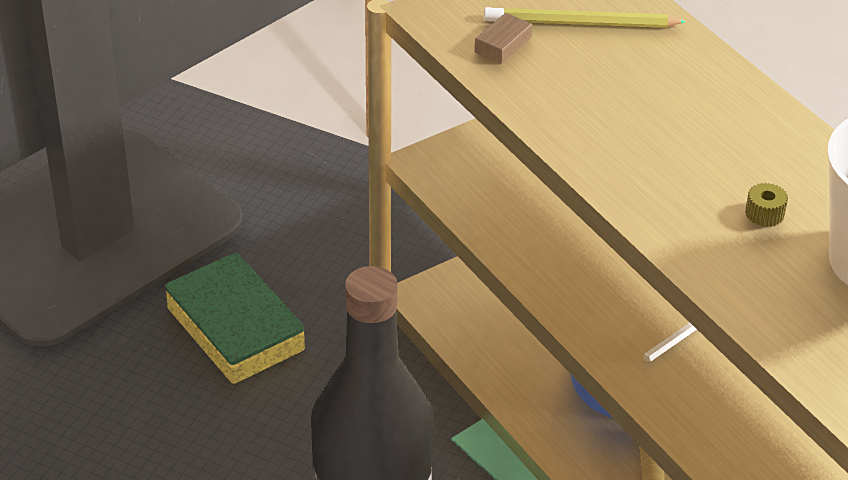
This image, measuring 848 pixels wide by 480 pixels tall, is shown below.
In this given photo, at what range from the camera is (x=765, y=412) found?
124.9cm

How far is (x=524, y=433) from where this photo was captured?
1.415m

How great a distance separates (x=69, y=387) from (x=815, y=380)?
0.619 meters

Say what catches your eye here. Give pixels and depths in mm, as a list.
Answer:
- gear (766, 204): 1168 mm
- sponge (235, 317): 1484 mm

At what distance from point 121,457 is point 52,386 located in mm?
92

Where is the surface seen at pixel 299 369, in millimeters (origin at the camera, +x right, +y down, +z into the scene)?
(-95, 99, 1482)

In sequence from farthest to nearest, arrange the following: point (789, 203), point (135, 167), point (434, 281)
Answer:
point (135, 167) → point (434, 281) → point (789, 203)

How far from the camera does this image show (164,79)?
155.4cm

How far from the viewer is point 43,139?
148.9 cm

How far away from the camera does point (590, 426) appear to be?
1.420 meters

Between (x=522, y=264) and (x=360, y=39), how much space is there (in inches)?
78.03

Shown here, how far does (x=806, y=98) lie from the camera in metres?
3.187

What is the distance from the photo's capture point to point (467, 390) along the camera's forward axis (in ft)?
4.757

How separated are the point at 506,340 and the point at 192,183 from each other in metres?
0.317

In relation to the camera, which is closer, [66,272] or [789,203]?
[789,203]

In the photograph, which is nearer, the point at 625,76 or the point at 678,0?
the point at 625,76

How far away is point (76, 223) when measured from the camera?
1.525 m

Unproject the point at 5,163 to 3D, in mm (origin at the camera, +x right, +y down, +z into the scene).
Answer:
(-317, -58, 1473)
